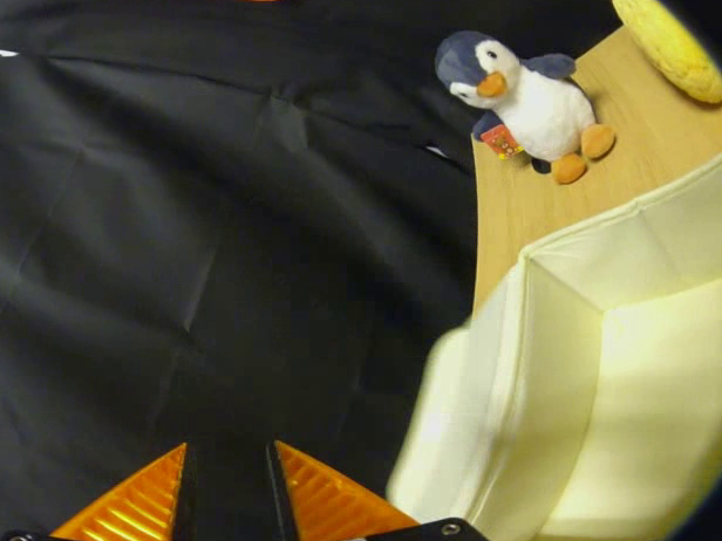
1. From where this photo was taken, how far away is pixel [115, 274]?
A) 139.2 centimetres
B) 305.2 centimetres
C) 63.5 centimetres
C
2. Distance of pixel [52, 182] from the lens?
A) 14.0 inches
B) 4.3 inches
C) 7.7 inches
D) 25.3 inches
D
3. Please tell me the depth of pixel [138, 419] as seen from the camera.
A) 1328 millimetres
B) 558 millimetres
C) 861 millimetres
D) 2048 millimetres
B
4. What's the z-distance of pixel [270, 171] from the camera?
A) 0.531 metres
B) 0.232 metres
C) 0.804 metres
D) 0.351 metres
C
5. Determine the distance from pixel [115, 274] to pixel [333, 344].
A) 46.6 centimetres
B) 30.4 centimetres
A
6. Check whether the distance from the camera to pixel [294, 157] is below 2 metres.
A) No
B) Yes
B
